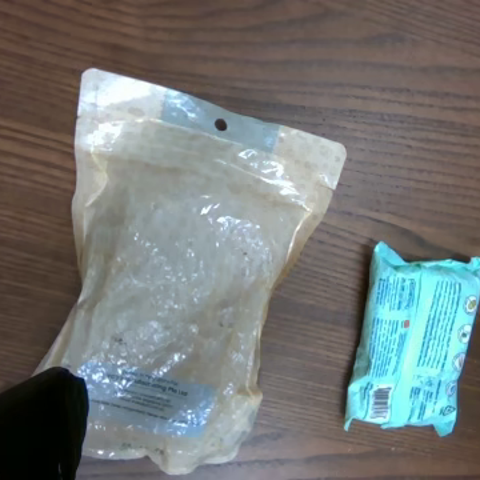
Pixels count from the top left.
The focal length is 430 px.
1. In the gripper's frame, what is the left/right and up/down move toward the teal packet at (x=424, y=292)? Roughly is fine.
89 millimetres to the right and 78 millimetres down
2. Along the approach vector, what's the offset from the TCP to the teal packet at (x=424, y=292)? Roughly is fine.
around 162 millimetres
